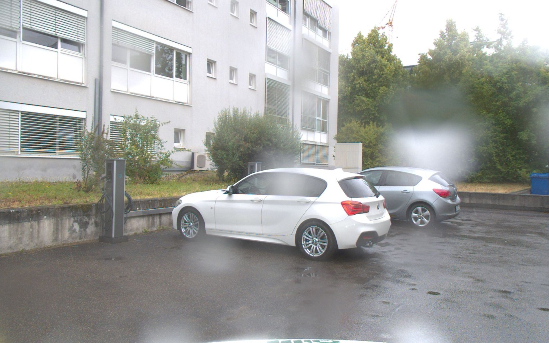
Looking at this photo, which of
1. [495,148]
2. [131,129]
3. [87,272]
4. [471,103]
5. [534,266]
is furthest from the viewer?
[471,103]

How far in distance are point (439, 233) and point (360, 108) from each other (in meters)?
29.7

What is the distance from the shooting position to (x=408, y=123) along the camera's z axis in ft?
140

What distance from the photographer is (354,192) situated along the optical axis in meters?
7.47

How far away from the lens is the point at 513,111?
22.9 metres

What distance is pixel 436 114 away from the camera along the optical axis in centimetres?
2567

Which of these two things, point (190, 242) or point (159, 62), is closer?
point (190, 242)

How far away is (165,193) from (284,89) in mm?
16065

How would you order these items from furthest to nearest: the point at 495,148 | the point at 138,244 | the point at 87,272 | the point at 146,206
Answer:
the point at 495,148 → the point at 146,206 → the point at 138,244 → the point at 87,272

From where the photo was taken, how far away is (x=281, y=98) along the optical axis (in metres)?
27.4

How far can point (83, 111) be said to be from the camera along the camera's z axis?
1471cm

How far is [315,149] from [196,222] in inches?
859

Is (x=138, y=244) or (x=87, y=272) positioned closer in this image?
(x=87, y=272)

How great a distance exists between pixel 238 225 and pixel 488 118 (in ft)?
62.1

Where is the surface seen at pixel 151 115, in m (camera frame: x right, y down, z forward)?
(-4.79, -1.90, 17.29)

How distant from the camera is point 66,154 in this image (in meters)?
14.3

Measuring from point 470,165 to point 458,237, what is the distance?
15.2 metres

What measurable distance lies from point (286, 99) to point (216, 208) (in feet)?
62.6

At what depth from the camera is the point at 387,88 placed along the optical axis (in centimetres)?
3931

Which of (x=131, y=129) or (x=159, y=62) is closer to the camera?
(x=131, y=129)

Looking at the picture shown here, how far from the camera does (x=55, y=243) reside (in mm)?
7848

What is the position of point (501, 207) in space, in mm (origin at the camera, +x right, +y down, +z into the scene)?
(7563, 1254, 15661)

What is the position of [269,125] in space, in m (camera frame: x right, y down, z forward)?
(-0.33, -1.43, 16.07)
